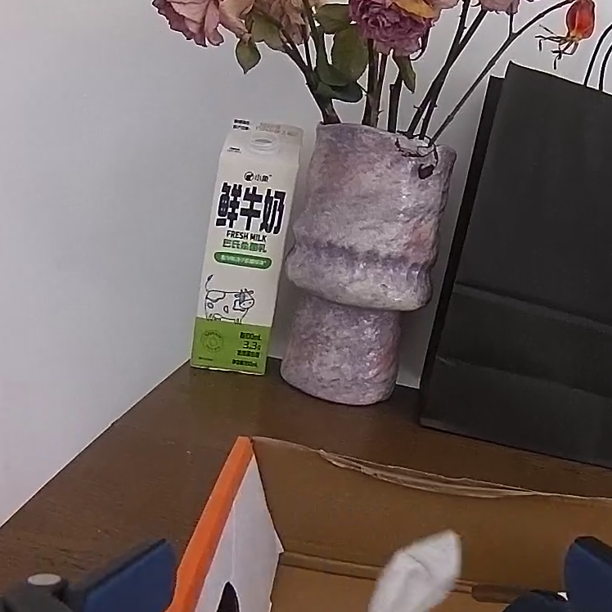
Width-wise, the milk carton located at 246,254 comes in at 2.8 inches.
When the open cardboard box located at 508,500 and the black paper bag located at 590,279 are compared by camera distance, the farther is the black paper bag.
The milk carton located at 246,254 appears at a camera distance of 20.8 inches.
